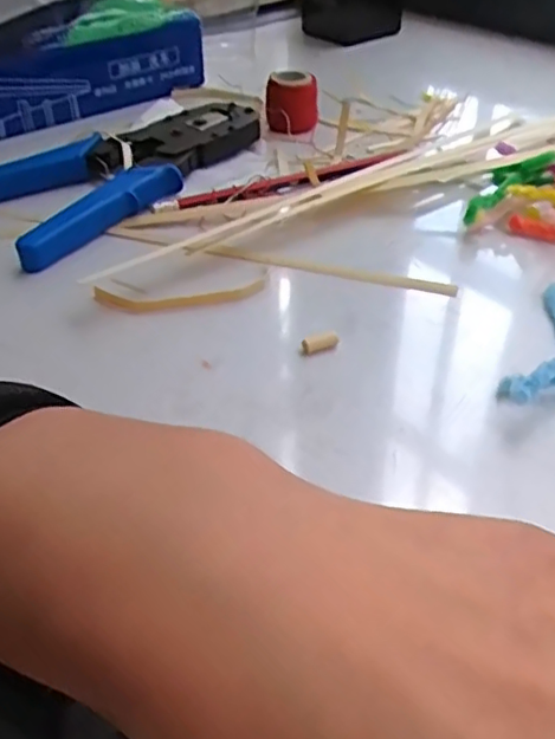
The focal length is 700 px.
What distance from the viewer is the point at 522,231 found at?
36.6 cm

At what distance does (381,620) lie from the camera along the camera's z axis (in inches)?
4.19

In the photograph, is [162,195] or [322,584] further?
[162,195]

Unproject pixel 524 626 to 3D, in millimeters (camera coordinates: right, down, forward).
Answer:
(40, 42, 114)

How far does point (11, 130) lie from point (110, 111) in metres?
0.07

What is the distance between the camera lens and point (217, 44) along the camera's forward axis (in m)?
0.65

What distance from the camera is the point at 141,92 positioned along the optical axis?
53.5 centimetres

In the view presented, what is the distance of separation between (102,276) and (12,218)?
0.12 meters

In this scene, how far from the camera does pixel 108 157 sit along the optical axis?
0.43 metres

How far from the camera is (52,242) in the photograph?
355 millimetres

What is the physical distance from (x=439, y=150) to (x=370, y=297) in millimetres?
141

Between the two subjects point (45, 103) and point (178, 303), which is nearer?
point (178, 303)

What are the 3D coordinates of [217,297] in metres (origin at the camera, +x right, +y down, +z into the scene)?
(-0.028, -0.033, 0.324)

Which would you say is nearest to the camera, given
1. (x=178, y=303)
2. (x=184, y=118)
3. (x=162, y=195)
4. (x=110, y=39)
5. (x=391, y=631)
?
(x=391, y=631)

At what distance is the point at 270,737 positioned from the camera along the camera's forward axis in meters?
0.10

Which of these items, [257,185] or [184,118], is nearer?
[257,185]

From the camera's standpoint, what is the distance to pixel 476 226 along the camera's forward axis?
1.213 feet

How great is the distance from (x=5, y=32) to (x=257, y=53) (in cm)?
22.3

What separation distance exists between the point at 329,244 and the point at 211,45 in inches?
14.21

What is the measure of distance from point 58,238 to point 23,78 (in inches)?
7.42

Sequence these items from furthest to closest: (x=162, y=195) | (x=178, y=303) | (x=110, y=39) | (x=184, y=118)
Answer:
(x=110, y=39) > (x=184, y=118) > (x=162, y=195) > (x=178, y=303)

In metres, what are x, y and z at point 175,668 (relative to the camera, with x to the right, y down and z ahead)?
(-0.014, 0.041, 0.096)

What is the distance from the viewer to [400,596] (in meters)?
0.11
